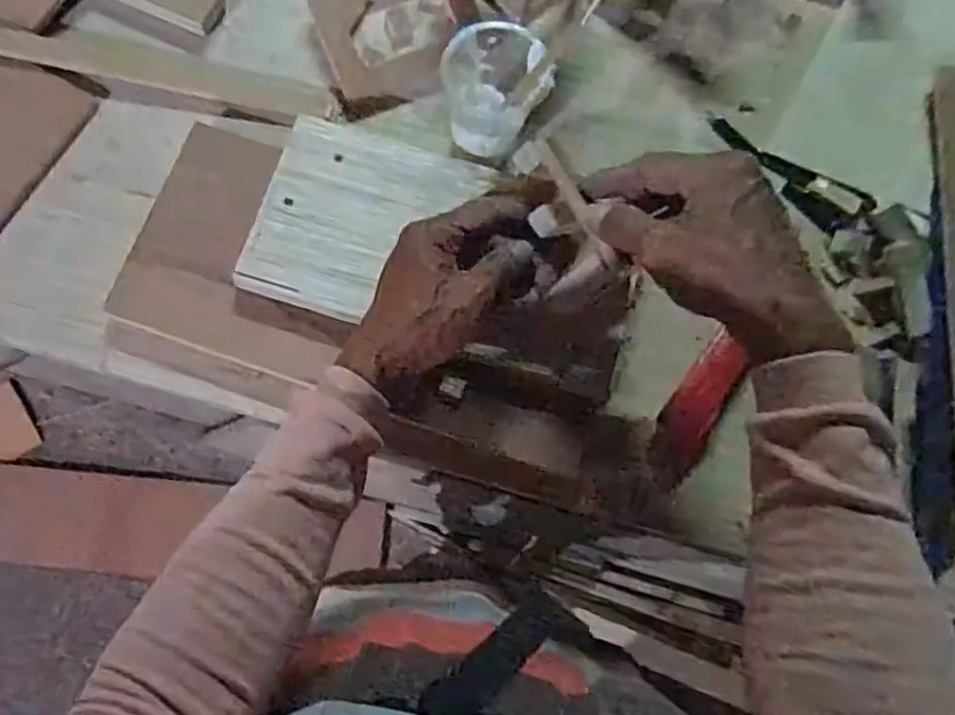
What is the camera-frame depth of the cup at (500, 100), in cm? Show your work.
Edge pixels: (495, 20), (495, 163)
Physical span across the view ≈ 10.2 cm
Span in the image = 163 - 20 = 143 px
Focal length ≈ 710 px
Distance = focal length · physical span / span in the image = 710 · 10.2 / 143 = 50.6 cm
